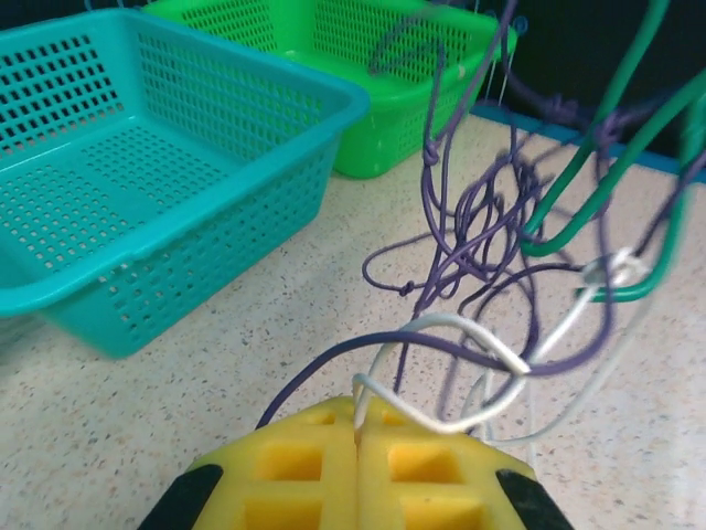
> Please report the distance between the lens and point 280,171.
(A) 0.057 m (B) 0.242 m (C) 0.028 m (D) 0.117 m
B
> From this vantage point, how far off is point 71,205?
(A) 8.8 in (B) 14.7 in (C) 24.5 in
B
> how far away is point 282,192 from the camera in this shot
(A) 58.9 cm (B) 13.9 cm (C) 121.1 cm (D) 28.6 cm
D
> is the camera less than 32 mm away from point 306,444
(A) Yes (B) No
B
